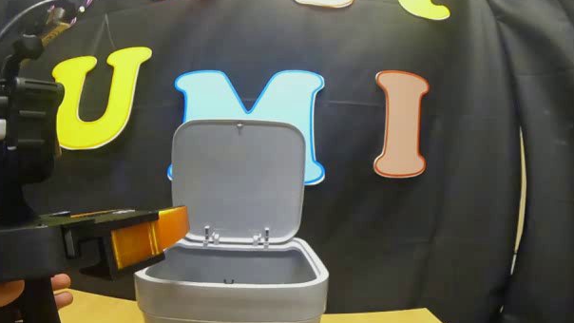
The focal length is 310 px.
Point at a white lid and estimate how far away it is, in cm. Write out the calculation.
Pixel: (236, 157)
Edge pixels: (172, 178), (302, 183)
Apparent span = √((302 - 172)² + (183 - 178)²) = 130 px
True span ≈ 18.4 cm
Distance from the camera = focal length · true span / apparent span = 310 · 18.4 / 130 = 43.9 cm
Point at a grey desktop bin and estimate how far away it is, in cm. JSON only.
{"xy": [236, 287], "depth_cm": 26.5}
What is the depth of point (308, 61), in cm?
61.1
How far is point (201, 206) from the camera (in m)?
0.423
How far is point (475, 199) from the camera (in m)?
0.686
